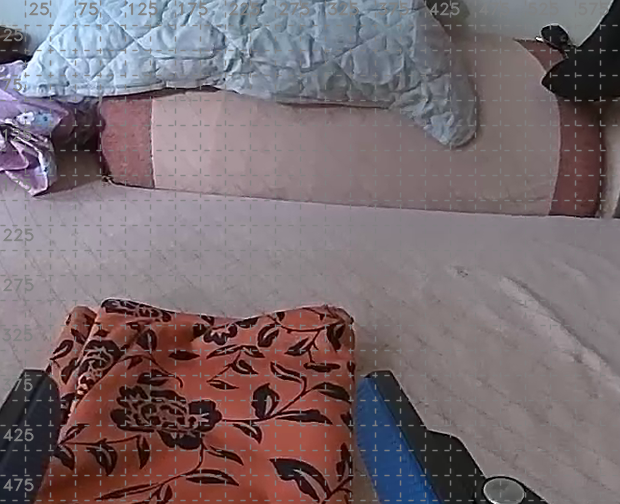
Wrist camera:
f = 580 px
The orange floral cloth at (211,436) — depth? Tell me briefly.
38.8 cm.
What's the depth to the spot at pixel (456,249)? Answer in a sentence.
The depth is 73.5 cm.
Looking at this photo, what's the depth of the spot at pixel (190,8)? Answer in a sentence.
The spot at pixel (190,8) sits about 72.9 cm away.
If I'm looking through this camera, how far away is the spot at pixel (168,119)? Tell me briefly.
80.2 cm from the camera.
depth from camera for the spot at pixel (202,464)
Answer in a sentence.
It's 36.1 cm away.
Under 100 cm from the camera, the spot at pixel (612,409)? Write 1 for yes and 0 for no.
1
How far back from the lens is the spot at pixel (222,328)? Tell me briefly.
About 49.3 cm from the camera.
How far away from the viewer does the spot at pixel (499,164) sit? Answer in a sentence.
I'd estimate 82.0 cm.
